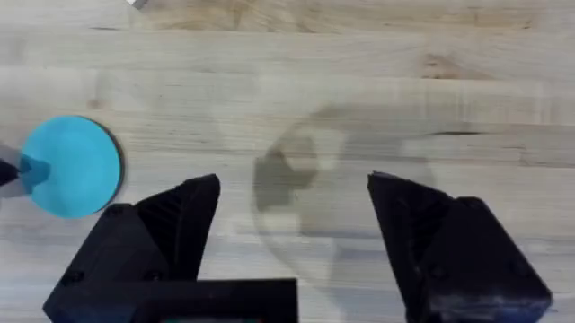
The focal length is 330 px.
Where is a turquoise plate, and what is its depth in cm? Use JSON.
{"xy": [73, 166], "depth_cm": 37.1}
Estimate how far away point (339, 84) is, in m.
0.36
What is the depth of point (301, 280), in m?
0.37
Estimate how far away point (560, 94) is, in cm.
34.9
